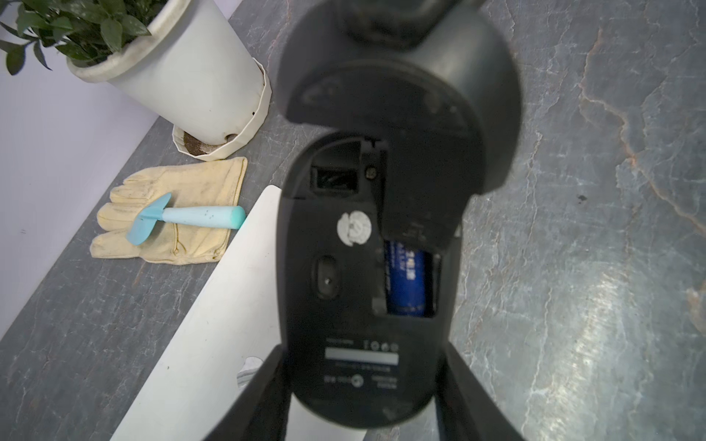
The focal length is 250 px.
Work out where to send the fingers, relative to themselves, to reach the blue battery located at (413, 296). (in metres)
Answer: Right by 0.016 m; up by 0.039 m; back by 0.010 m.
